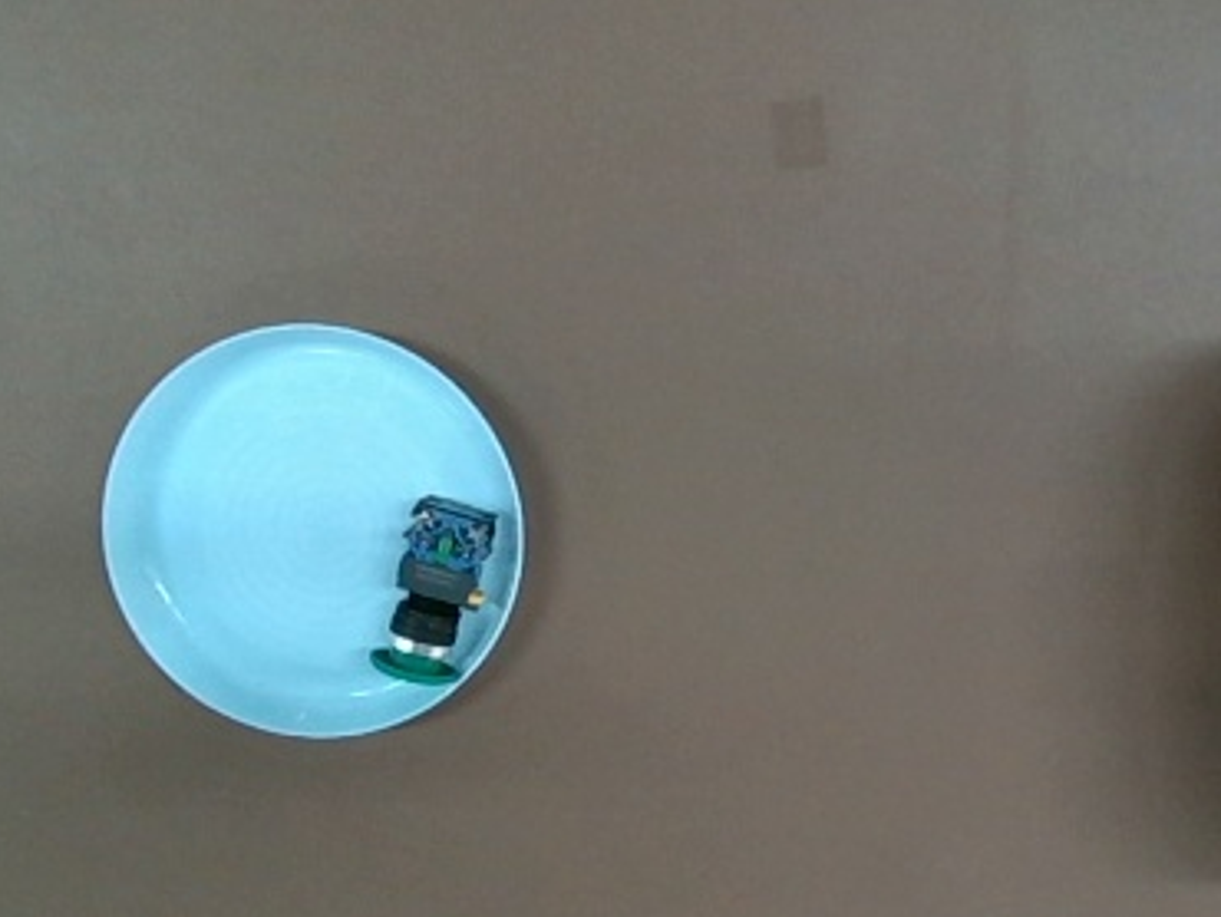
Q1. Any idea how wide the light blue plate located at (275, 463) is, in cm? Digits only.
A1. 18.5

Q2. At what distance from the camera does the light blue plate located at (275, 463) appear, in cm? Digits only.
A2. 57.0

